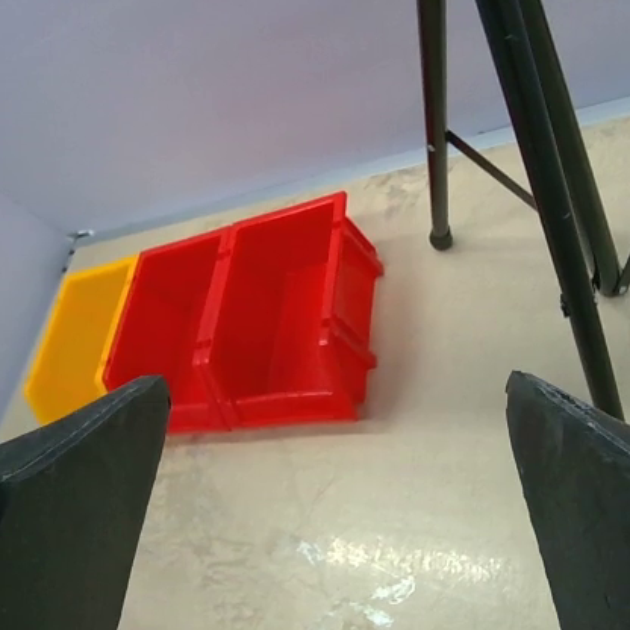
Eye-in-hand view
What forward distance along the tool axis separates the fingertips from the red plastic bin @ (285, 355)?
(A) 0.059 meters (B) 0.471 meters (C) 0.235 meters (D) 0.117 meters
(C)
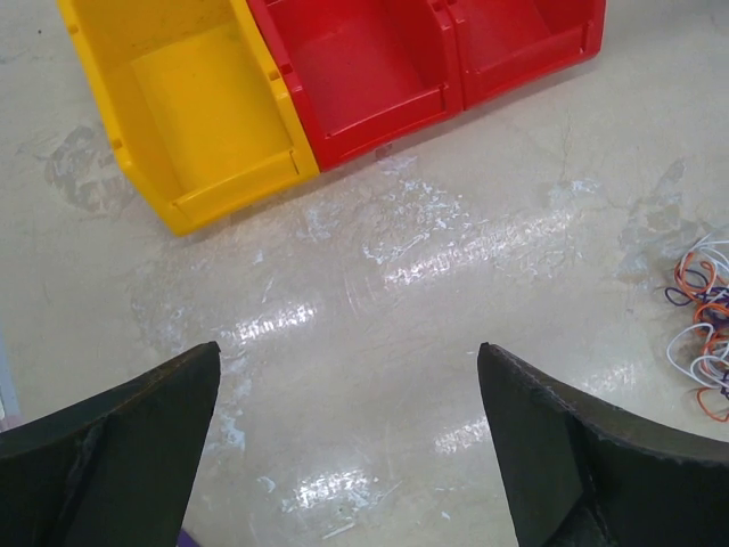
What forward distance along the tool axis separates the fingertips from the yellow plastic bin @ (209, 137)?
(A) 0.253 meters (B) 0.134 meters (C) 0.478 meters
(A)
